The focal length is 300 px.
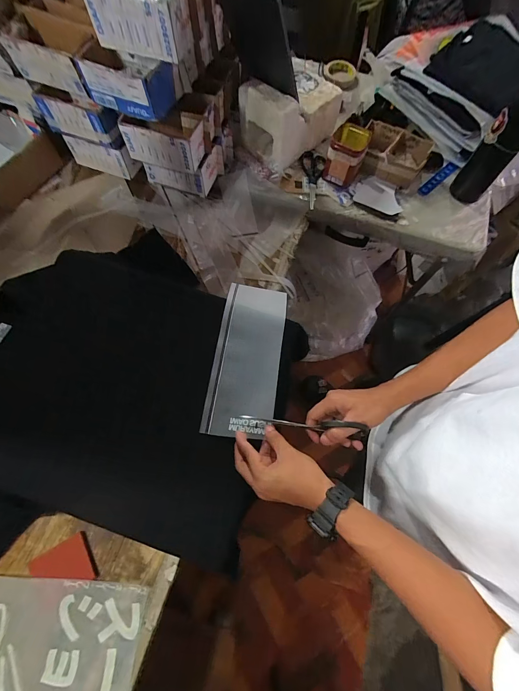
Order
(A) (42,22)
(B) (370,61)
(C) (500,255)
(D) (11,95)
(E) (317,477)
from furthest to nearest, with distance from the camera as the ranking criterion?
(C) (500,255), (B) (370,61), (D) (11,95), (A) (42,22), (E) (317,477)

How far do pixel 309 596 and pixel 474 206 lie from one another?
137.4 centimetres

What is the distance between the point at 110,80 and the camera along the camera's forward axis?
55.1 cm

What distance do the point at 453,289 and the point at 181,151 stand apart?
1436 mm

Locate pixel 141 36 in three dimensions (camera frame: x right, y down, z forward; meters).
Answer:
(-0.201, -0.526, 0.506)

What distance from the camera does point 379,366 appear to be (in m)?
1.507

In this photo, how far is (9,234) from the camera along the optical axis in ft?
2.339

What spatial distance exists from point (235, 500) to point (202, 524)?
2.34 inches

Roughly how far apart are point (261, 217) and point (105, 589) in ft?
2.684

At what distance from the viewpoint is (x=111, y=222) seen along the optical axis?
73.2cm

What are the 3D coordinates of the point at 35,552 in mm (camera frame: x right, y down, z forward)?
(-377, 348, 500)

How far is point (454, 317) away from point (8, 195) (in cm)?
175.7

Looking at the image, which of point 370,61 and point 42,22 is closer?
point 42,22

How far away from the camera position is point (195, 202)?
76.2 centimetres

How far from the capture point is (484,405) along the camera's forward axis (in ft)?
0.942

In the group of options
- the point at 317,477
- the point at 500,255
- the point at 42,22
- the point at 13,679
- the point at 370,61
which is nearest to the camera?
the point at 317,477

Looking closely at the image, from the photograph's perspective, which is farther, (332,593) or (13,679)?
(332,593)

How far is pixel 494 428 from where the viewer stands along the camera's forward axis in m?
0.269

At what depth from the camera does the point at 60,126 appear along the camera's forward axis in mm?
660

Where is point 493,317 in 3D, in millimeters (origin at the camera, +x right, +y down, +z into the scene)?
(299, -36, 380)

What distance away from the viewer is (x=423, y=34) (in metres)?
0.783

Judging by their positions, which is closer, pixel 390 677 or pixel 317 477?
pixel 317 477

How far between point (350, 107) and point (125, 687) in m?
1.403
